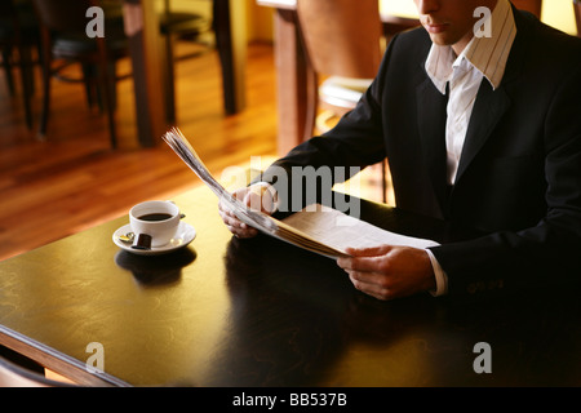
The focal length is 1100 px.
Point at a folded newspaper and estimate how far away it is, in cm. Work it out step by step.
Pixel: (302, 221)
Opposite edges: (163, 138), (437, 244)
Size in the image = sqrt((437 - 163)^2 + (244 - 138)^2) = 294 px
Real size ≈ 47.4 cm
Depth = focal length * real size / size in the image = 1100 * 47.4 / 294 = 177.3 cm
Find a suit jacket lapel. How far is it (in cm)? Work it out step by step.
Pixel: (493, 98)
Opposite edges: (456, 182), (527, 23)
Size in the image = sqrt((527 - 456)^2 + (182 - 23)^2) = 174 px
Real size ≈ 30.0 cm
Depth = focal length * real size / size in the image = 1100 * 30.0 / 174 = 189.7 cm
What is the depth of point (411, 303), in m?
1.613
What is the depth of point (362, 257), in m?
1.634
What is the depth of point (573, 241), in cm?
168.5
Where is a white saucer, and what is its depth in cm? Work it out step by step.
Pixel: (155, 251)
Opposite edges: (115, 244), (195, 236)
Size in the image = sqrt((195 - 115)^2 + (244 - 236)^2) = 80 px
Real size ≈ 13.3 cm
Depth = focal length * real size / size in the image = 1100 * 13.3 / 80 = 182.9 cm
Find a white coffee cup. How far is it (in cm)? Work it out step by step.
Pixel: (154, 222)
Opposite edges: (132, 229), (178, 216)
Size in the image = sqrt((178 - 132)^2 + (229 - 216)^2) = 48 px
Real size ≈ 7.8 cm
Depth = focal length * real size / size in the image = 1100 * 7.8 / 48 = 178.8 cm
